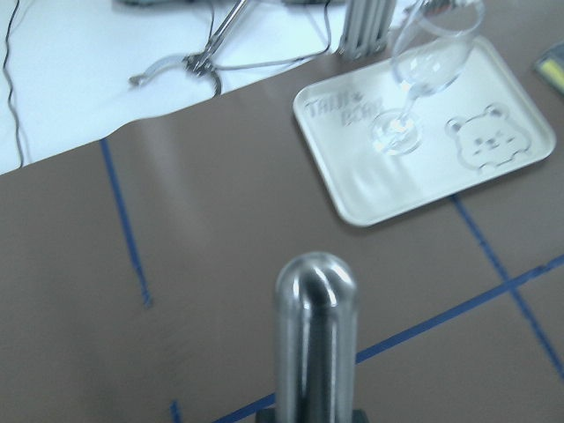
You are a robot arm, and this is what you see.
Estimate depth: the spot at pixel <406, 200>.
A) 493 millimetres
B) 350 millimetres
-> A
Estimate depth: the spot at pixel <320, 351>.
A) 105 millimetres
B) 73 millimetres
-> A
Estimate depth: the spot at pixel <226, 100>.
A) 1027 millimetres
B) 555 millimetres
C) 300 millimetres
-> B
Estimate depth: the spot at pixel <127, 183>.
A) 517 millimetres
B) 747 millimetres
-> A
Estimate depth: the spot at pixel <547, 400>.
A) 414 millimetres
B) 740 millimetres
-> A
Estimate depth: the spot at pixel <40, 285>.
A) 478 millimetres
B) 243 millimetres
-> A
